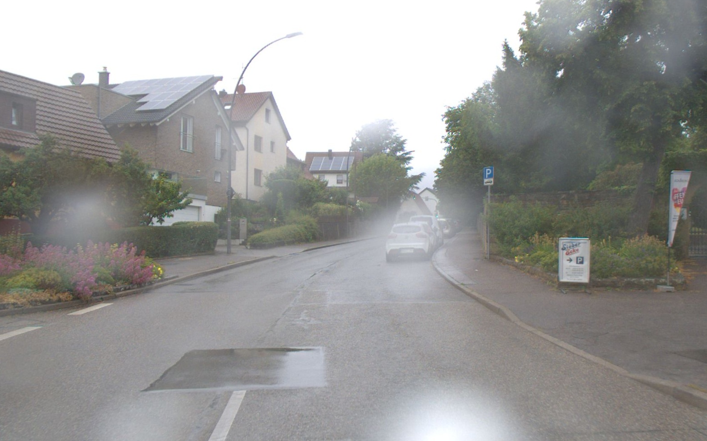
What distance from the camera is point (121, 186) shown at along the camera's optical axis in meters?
27.7

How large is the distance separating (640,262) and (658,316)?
5.49 metres

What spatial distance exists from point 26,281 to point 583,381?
11247 millimetres

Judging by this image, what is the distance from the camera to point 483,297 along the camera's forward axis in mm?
14140

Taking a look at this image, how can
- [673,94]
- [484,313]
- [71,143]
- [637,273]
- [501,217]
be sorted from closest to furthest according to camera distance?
[484,313], [637,273], [673,94], [501,217], [71,143]

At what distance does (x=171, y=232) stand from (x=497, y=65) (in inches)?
613

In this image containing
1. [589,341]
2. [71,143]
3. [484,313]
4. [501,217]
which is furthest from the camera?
[71,143]

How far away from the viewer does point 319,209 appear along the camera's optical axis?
179ft

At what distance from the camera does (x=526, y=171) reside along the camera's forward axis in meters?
28.2

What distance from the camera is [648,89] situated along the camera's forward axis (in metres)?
19.0

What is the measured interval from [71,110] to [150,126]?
10014 mm

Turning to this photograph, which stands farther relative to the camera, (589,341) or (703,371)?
(589,341)

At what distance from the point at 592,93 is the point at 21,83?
24.9m

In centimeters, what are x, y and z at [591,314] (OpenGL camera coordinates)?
(374, -142, -1129)

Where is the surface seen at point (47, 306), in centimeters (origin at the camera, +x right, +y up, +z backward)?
(-571, -154, -1397)

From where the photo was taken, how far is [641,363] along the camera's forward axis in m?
7.66

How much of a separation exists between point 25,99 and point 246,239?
1867 centimetres

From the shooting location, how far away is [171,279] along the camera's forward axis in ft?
65.4

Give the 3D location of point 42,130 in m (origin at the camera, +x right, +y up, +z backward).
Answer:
(-13.16, 3.64, -31.78)

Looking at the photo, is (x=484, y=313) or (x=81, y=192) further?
(x=81, y=192)

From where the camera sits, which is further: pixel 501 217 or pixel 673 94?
pixel 501 217

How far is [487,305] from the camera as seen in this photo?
43.5 feet

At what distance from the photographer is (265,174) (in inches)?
2496
